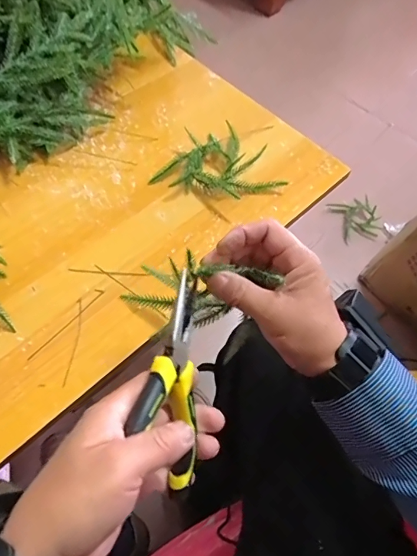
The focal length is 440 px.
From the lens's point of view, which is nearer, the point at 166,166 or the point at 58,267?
the point at 58,267

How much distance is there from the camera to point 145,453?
0.254 m

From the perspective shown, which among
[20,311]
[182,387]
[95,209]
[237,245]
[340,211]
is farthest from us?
[340,211]

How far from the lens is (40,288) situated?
447 millimetres

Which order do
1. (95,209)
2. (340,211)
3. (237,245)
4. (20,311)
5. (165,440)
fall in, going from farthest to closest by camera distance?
1. (340,211)
2. (95,209)
3. (20,311)
4. (237,245)
5. (165,440)

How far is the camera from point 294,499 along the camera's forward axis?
1.451 ft

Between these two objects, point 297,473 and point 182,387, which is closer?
point 182,387

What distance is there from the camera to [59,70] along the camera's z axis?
0.494 meters

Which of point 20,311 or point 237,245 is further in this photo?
point 20,311

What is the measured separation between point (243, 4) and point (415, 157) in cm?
85.7

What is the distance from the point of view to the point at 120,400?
0.930 feet

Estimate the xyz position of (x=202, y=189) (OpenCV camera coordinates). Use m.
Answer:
(-0.007, -0.105, 0.525)

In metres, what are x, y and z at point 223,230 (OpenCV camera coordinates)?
(0.017, -0.054, 0.500)

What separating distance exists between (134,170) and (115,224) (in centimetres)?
8.3

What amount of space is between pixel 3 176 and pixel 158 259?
0.701ft

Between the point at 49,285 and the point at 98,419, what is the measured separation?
22.2 centimetres

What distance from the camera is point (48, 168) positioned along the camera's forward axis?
1.730 feet

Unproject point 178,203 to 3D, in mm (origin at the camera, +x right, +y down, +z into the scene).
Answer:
(-35, -87, 514)

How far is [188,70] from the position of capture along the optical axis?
639 mm

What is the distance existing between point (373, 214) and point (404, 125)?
752 millimetres

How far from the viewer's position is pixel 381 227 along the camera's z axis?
43.17 inches

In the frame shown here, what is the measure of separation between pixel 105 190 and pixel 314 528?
0.422m

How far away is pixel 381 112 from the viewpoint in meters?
1.686
